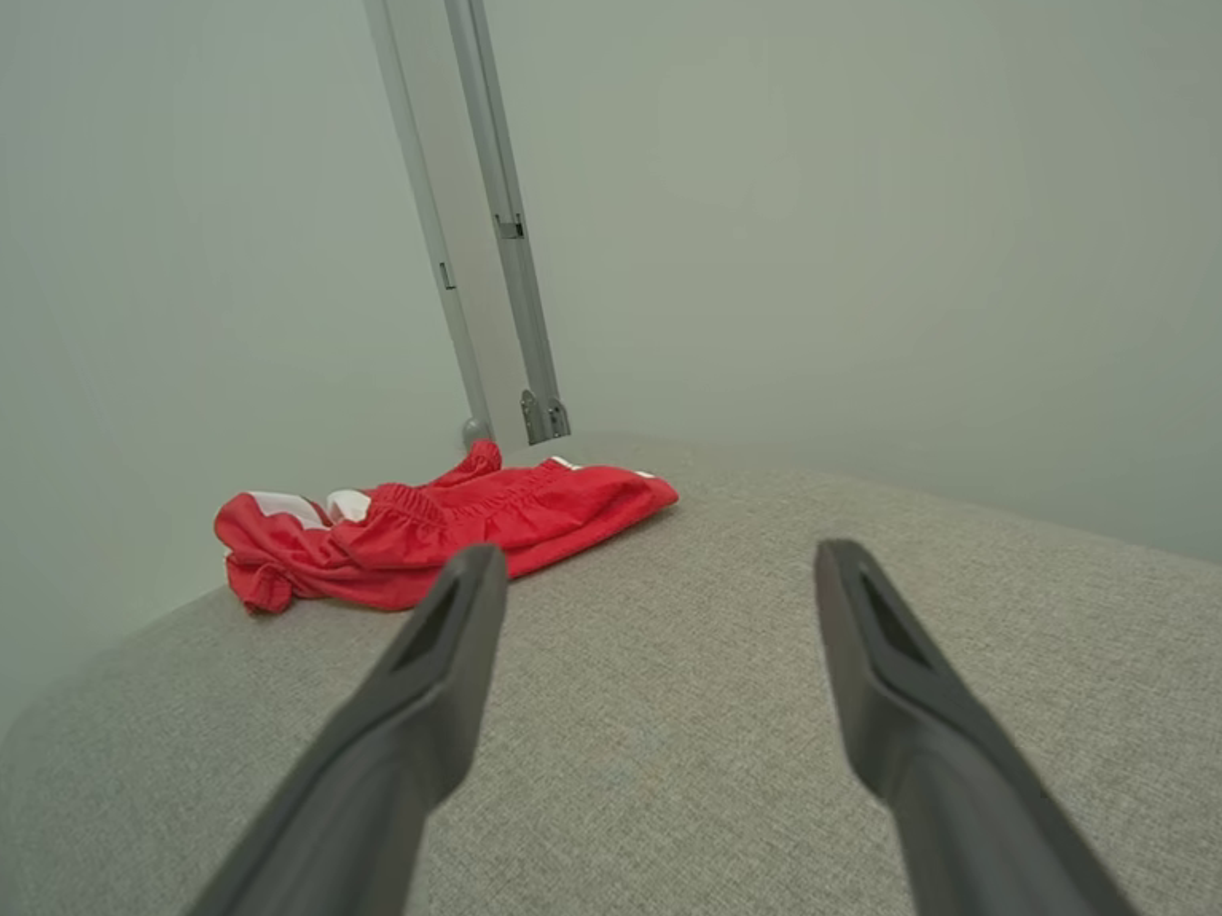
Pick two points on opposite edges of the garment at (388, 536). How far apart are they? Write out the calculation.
Physical size ≈ 26.3 cm
Opposite edges: (227, 573), (656, 476)
Apparent size = √((656 − 227)² + (573 − 476)²) = 440 px
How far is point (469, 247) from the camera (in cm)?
97.4
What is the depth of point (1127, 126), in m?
0.53
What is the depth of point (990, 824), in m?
0.07
